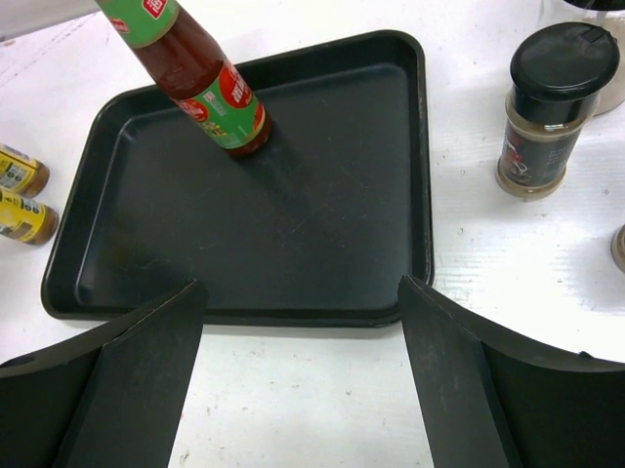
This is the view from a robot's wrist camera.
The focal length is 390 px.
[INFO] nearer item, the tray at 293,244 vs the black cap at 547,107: black cap
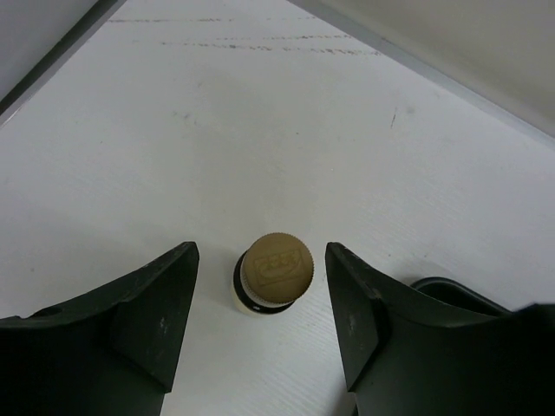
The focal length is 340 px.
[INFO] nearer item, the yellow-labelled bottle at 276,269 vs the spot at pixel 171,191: yellow-labelled bottle at 276,269
